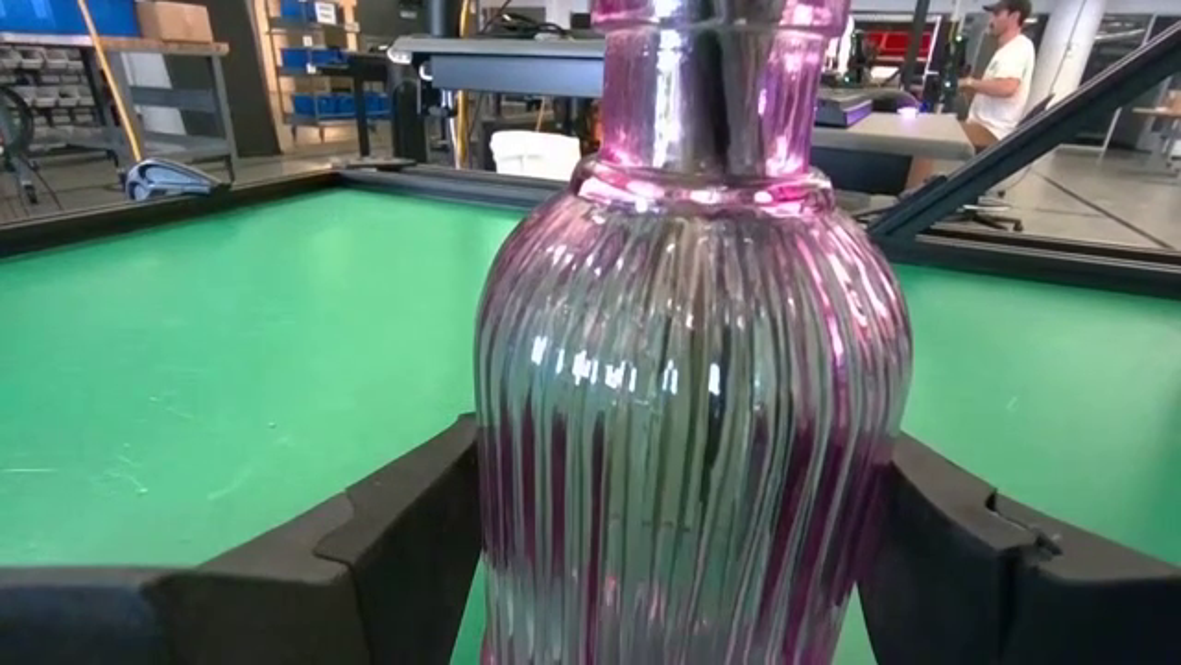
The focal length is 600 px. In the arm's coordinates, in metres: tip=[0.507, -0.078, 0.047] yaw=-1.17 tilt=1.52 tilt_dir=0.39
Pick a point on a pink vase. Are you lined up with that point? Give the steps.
Pink vase: at (692, 425)
Going straight down, the gripper lands: below the image
Gap right in the image ≈ 0.000 m
Gap up in the image ≈ -0.031 m (as if seen from straight overhead; perspective puts the point's pixel above the landing spot)
Image right, in the arm's axes = (cos(yaw), sin(yaw)) = (cos(-1.17), sin(-1.17)) = (0.390, -0.921)
Image up, in the arm's axes = (-sin(yaw), cos(yaw)) = (0.921, 0.390)
Move = gap right × image right + gap up × image up = 0.000 × (0.390, -0.921) + (-0.031) × (0.921, 0.390) = (-0.029, -0.012) m
New position = tip + move = (0.507, -0.078) + (-0.029, -0.012) = (0.478, -0.090) m
Length of the move = √((-0.029)² + (-0.012)²) = 0.031 m
Lined up (within 0.02 m)? 0.031 ≥ 0.02, so no
